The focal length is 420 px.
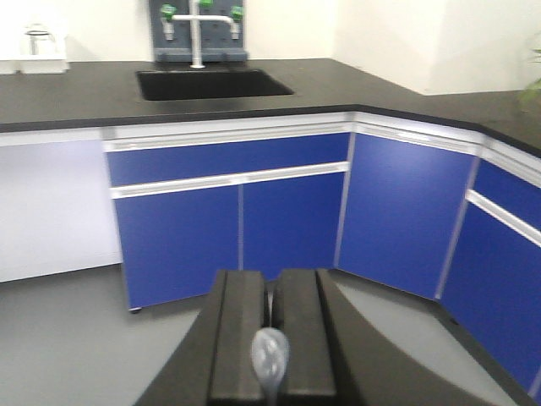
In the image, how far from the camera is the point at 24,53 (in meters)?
1.565

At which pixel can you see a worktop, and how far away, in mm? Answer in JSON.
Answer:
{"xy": [77, 94], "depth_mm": 1322}

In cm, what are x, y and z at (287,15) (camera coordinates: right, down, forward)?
(7.8, -78.6, 188.9)

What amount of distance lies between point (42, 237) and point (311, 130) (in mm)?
1028

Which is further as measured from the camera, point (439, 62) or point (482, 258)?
point (439, 62)

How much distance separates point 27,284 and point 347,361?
6.223ft

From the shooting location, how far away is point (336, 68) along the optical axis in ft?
5.986

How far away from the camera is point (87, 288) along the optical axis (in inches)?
64.86

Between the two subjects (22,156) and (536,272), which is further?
(22,156)

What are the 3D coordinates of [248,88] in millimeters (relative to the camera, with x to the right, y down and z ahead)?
(-90, -423, 1740)

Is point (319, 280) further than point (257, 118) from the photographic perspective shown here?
No

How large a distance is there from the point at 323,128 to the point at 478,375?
0.923 m

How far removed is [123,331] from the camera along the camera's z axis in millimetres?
1454

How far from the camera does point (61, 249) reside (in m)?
1.550

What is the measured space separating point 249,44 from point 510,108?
1.091 metres

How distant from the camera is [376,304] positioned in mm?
1617

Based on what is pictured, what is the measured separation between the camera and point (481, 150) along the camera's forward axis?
1.243 m

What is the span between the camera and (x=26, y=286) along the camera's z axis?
1655mm

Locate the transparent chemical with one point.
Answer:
[269,359]
